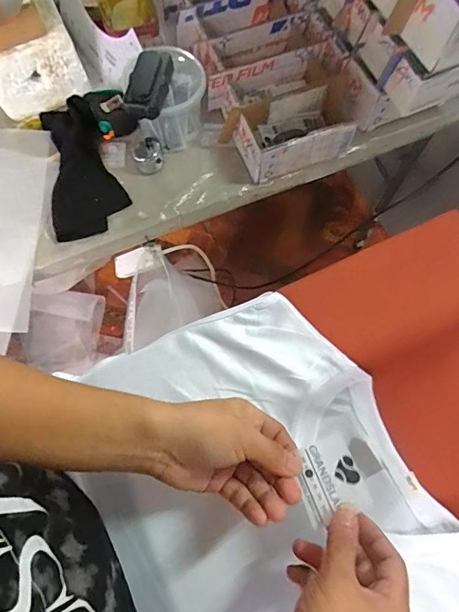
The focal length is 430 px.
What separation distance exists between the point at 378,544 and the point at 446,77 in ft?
1.865

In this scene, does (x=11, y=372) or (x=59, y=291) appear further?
(x=59, y=291)

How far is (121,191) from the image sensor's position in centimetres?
67.0

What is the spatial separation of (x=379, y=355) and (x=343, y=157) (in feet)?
1.283

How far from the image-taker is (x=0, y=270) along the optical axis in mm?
617

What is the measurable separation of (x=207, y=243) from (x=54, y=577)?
132.5 centimetres

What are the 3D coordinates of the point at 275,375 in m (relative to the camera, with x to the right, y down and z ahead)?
(0.047, 0.071, 0.441)

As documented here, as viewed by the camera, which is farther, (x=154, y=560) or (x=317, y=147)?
(x=317, y=147)

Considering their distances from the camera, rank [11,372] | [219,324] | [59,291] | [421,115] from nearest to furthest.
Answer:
[11,372]
[219,324]
[421,115]
[59,291]

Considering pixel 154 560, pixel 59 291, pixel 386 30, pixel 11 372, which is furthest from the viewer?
pixel 59 291

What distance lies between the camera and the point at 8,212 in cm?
63.3

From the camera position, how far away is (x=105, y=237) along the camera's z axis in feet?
2.123

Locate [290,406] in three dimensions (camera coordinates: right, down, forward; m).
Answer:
(0.061, 0.100, 0.430)

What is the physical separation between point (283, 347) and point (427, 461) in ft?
0.572

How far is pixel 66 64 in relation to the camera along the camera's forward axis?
2.184ft

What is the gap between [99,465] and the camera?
32.9cm

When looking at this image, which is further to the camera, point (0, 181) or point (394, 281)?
point (0, 181)

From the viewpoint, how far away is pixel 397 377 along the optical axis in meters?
0.447

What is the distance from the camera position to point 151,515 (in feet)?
1.309

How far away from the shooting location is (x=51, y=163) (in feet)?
2.201

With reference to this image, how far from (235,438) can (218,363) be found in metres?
0.128

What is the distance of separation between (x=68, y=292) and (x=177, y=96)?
36.05 inches

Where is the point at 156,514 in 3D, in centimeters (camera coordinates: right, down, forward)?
(-6.7, 19.2, 39.9)
